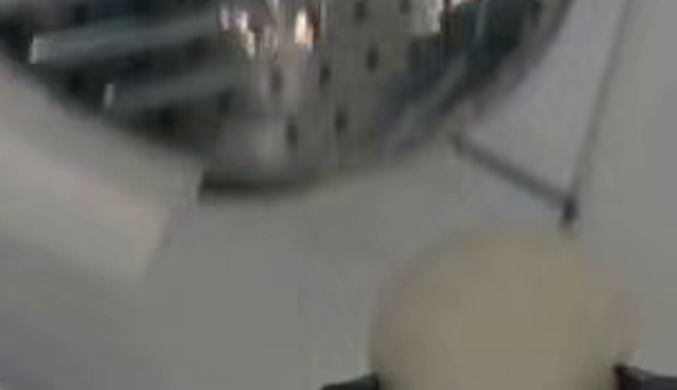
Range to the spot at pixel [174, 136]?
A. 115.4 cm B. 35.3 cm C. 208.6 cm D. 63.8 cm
B
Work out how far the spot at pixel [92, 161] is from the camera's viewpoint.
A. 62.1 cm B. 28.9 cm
B
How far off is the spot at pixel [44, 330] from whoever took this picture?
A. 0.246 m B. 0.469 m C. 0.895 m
B
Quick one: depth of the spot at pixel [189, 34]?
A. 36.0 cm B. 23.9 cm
A
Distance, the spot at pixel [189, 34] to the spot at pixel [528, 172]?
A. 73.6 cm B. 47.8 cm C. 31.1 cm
C
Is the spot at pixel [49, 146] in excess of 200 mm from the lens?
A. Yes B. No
A
